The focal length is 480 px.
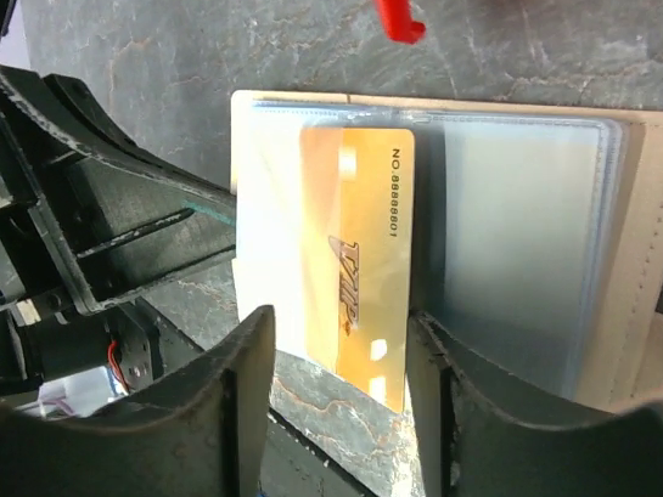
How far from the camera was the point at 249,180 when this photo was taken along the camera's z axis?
0.187 m

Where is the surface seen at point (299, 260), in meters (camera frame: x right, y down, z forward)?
(-0.012, 0.005, 0.176)

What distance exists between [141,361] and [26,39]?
39.5 cm

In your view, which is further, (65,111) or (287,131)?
(65,111)

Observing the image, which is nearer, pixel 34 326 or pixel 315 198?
pixel 315 198

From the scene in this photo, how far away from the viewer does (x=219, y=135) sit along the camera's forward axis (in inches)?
9.43

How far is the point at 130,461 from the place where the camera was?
0.049 m

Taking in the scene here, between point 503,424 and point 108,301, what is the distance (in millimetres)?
176

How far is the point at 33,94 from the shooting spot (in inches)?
7.44

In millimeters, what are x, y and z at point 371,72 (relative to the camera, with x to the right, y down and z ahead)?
(13, -58, 157)

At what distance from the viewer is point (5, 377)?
339 mm

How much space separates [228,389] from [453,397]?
0.042m

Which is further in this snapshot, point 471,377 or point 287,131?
point 287,131

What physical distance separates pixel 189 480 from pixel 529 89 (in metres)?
0.113

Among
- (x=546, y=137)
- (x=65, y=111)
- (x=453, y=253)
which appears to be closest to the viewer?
(x=546, y=137)

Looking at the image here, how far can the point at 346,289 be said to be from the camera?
15.7 centimetres

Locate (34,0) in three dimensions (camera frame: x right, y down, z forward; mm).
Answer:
(-284, -237, 468)

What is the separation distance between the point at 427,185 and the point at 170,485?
4.34 inches

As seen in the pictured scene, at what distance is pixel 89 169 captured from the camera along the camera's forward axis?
19.7cm

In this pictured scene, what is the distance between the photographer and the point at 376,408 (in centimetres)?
18.2

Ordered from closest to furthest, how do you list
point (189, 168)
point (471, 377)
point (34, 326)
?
point (471, 377) < point (189, 168) < point (34, 326)

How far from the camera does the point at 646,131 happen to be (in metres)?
0.099

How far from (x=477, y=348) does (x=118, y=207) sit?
0.151 meters
